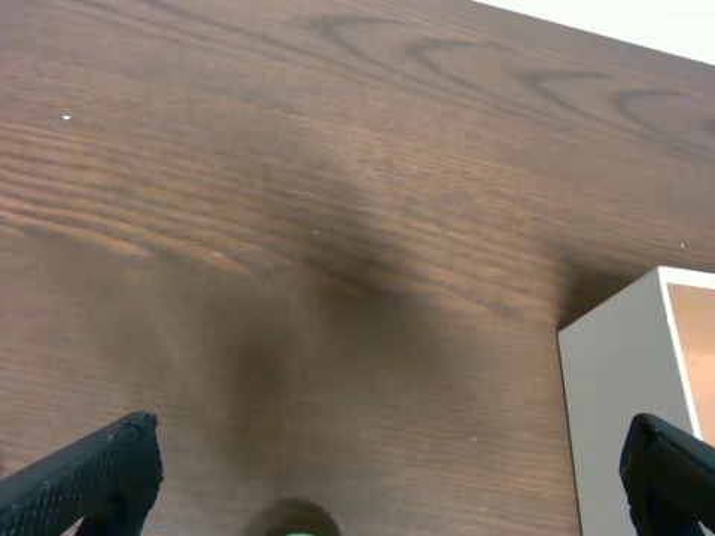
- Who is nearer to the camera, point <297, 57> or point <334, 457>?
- Point <334, 457>
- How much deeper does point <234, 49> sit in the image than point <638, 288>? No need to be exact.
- 0.14m
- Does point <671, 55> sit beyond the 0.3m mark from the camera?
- Yes
